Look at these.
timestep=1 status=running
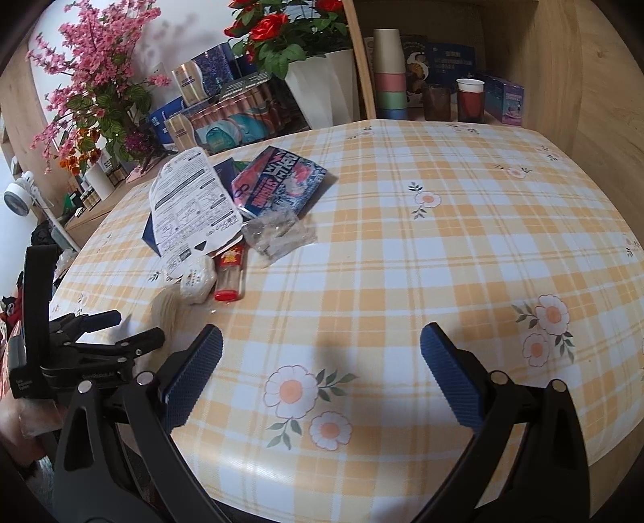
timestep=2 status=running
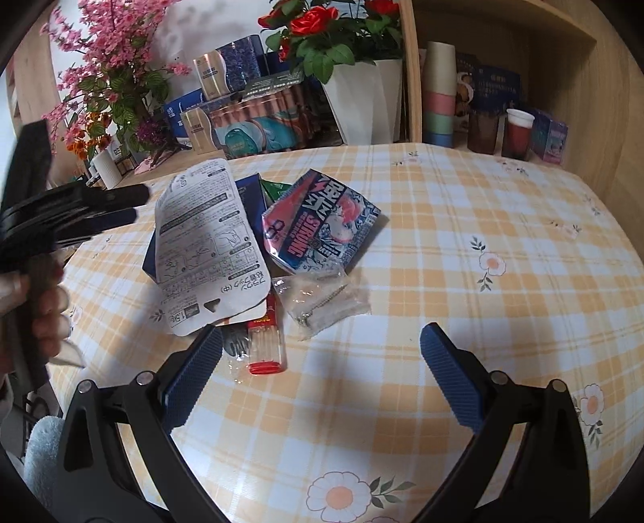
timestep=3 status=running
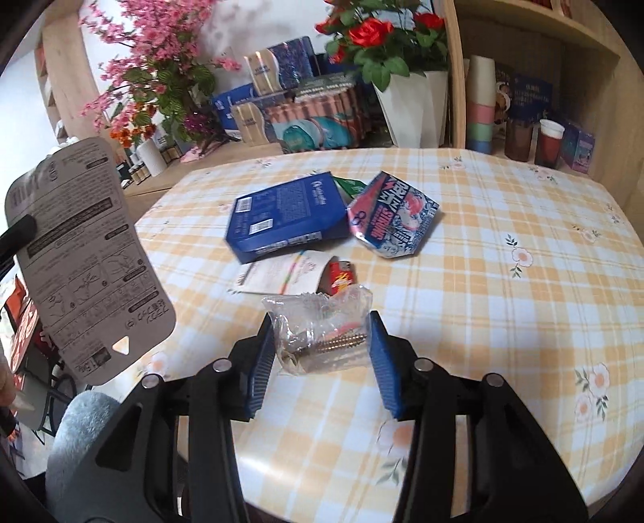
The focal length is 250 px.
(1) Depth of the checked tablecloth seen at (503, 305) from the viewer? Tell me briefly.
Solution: Close to 0.192 m.
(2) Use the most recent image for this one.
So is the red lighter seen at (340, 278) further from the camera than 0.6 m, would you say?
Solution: No.
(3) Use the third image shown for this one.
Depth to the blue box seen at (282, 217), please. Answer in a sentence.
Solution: The blue box seen at (282, 217) sits about 0.297 m away.
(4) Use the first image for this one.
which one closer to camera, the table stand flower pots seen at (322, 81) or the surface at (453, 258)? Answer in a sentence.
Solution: The surface at (453, 258) is nearer the lens.
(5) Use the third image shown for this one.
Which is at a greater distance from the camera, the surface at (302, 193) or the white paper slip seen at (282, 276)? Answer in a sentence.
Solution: That's the surface at (302, 193).
